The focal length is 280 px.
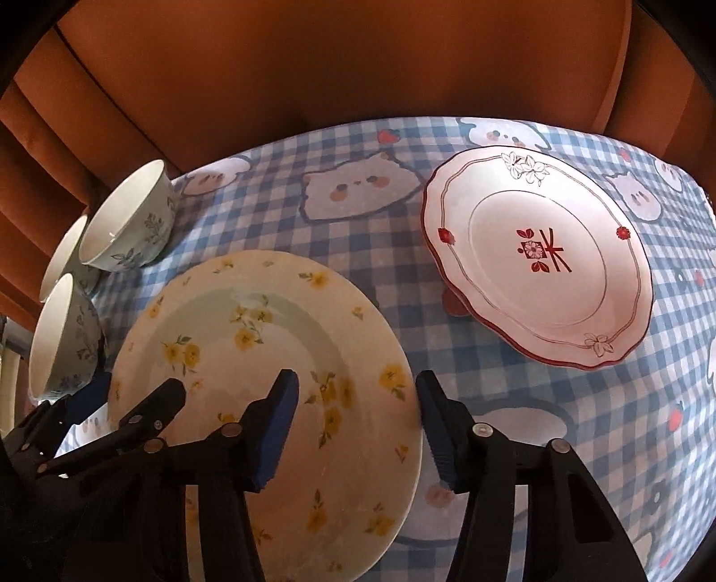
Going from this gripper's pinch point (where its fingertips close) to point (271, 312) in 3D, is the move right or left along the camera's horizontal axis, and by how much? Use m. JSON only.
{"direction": "left", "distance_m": 0.049}

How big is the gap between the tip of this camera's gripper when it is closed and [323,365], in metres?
0.020

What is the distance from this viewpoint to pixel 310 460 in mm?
123

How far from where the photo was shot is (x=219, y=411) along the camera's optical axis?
0.478ft

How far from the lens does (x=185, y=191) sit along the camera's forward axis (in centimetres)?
27.3

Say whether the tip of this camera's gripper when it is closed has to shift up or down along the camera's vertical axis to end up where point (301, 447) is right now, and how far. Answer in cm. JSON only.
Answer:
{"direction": "down", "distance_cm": 3.6}

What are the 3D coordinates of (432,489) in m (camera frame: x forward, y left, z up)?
(0.117, -0.040, -0.095)

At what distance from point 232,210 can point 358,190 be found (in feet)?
0.405

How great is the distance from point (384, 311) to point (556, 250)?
133 mm

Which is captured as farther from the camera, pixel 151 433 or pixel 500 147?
pixel 500 147

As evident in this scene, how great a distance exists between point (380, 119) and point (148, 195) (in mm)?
242

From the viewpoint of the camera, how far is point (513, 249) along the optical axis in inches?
6.35

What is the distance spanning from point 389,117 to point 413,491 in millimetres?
338

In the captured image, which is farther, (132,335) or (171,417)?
(132,335)

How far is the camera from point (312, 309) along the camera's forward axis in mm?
135

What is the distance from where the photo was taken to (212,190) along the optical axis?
25.8 centimetres

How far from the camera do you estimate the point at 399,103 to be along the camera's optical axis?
0.796 ft

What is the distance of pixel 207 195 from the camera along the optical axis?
0.256m

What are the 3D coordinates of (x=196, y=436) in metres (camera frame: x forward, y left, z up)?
(0.138, 0.100, -0.081)

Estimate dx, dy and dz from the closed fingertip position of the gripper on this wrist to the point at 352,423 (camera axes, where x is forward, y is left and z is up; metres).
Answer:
(-0.014, 0.003, -0.015)

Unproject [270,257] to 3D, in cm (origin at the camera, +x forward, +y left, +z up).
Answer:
(15.4, 5.0, 2.9)

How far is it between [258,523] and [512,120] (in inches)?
16.71

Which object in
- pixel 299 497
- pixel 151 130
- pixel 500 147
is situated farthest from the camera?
pixel 151 130

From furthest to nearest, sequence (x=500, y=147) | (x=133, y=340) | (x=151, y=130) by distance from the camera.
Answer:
(x=151, y=130)
(x=500, y=147)
(x=133, y=340)

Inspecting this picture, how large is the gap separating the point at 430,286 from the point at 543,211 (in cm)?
11.7

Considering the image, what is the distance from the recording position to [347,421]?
118 millimetres

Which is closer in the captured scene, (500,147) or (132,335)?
(132,335)
